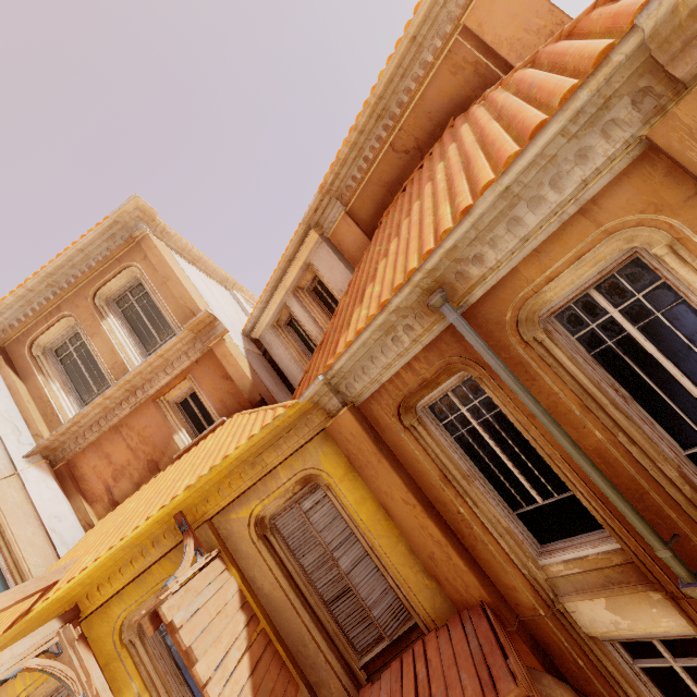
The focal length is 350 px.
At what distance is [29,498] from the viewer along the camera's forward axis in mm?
8258

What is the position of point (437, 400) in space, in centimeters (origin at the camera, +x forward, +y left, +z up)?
(538, -137, -80)

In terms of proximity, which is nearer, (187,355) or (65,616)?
(65,616)

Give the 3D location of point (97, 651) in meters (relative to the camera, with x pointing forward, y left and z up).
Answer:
(6.02, 4.33, -5.24)

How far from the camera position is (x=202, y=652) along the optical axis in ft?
14.4

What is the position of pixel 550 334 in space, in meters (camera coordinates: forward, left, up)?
(4.04, -2.34, 0.16)

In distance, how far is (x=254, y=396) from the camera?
8.54 metres

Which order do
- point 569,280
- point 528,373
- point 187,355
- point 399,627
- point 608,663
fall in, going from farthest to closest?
point 187,355 → point 399,627 → point 608,663 → point 528,373 → point 569,280

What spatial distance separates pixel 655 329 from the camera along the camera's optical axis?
361cm

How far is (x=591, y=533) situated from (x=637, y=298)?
3.05 metres

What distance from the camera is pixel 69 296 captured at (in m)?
9.74

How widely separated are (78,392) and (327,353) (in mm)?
8274

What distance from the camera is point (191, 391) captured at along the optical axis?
9.37m

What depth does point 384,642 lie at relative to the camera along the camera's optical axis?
226 inches

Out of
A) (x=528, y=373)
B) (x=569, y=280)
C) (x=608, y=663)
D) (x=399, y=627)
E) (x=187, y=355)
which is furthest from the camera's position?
(x=187, y=355)

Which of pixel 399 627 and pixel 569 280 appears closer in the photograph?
pixel 569 280

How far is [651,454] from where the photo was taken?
365 cm

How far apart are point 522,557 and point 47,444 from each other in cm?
1069

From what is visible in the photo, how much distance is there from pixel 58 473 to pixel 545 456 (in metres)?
11.0

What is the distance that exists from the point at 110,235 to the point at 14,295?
293 cm

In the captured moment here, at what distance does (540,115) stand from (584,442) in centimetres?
333

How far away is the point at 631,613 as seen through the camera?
13.9 ft

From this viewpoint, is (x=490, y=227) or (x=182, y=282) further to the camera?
(x=182, y=282)
